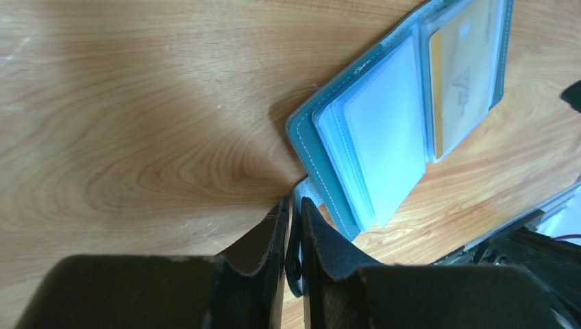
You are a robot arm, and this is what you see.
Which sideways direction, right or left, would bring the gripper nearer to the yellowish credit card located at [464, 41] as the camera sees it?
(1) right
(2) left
(1)
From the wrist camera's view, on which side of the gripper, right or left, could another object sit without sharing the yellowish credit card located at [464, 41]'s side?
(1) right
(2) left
(2)
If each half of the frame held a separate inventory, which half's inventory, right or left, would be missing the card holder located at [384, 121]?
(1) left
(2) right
(1)
